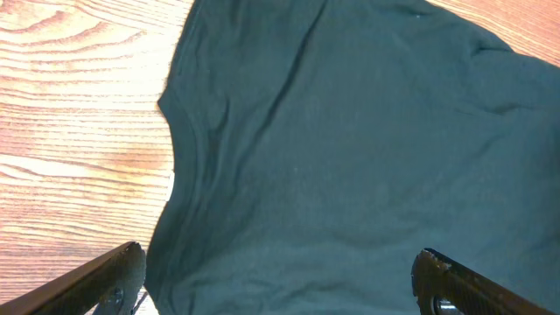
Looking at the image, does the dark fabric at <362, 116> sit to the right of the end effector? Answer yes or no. Yes
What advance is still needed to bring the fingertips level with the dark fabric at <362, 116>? 236 mm
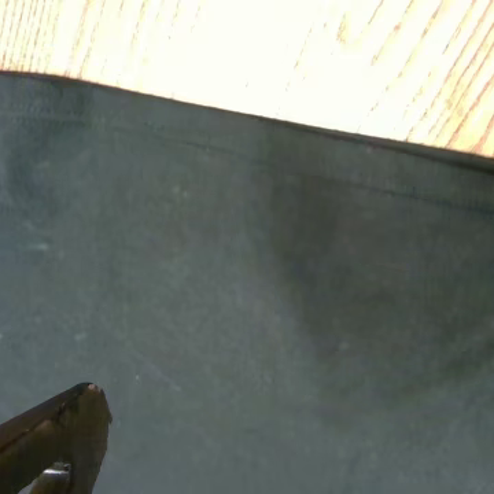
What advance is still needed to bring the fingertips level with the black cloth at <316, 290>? 107 mm
